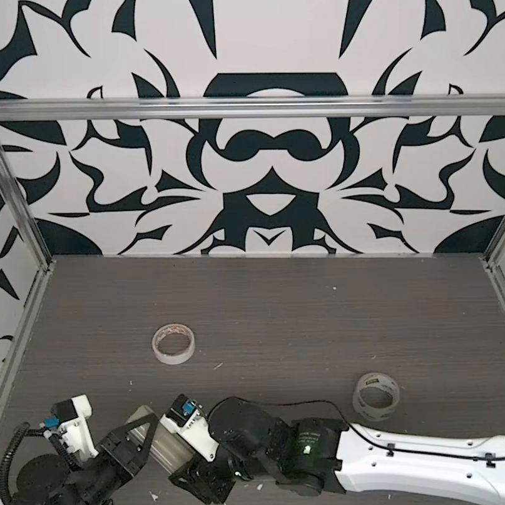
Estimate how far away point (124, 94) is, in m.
0.941
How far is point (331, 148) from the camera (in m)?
1.039
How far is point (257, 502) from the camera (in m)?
0.852
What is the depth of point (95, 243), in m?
1.242
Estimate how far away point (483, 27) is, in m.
0.850
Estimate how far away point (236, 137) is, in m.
1.020
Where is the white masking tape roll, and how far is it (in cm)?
(175, 359), 103.0 cm
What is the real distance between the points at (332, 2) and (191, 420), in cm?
73.3
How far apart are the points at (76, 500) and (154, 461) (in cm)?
14.2
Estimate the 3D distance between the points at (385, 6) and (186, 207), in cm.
58.7
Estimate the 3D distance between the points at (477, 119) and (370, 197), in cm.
26.9
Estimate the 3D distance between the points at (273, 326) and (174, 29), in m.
0.623
